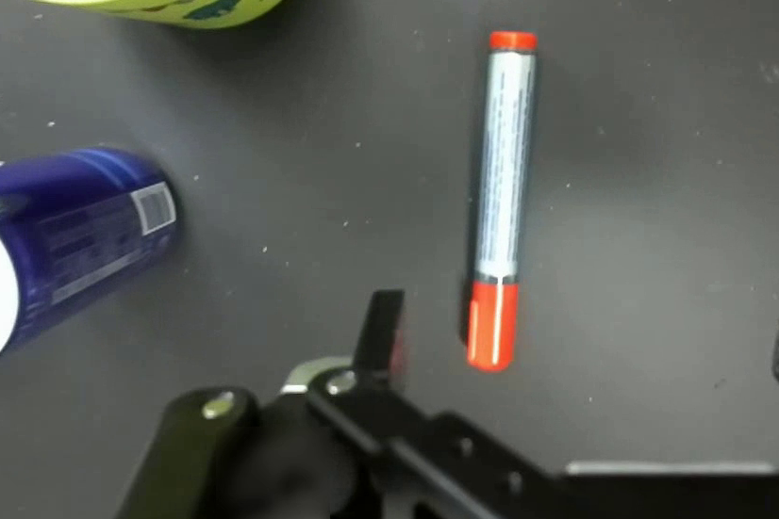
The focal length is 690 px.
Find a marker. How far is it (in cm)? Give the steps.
Location: (511, 44)
Edge pixels: (488, 371), (514, 32)
Span in pixels = √((514 - 488)² + (371 - 32)²) = 340 px
True span ≈ 13.2 cm
Depth = focal length × true span / span in pixels = 690 × 13.2 / 340 = 26.8 cm
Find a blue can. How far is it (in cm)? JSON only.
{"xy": [29, 233], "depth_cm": 18.5}
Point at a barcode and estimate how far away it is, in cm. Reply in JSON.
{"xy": [155, 202], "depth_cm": 25.4}
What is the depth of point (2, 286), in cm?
17.4
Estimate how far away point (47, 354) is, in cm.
28.9
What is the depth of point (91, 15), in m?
0.260
